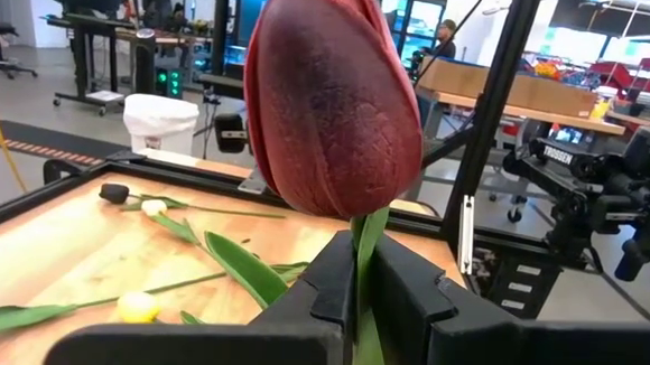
<question>Which is the more distant of the spot at pixel (471, 104) and the spot at pixel (146, 19)? Reply in plain English.</question>
<answer>Comparing the spot at pixel (146, 19) and the spot at pixel (471, 104), the more distant object is the spot at pixel (146, 19).</answer>
<question>Let me know the depth of the spot at pixel (597, 195). Roughly is fine. Reply in plain English.</question>
<answer>The picture puts the spot at pixel (597, 195) at a depth of 0.7 meters.</answer>
<question>Which is the closer of the two, the spot at pixel (443, 112) or the spot at pixel (275, 121)? Reply in plain English.</question>
<answer>For the spot at pixel (443, 112) versus the spot at pixel (275, 121), closer to the camera is the spot at pixel (275, 121).</answer>
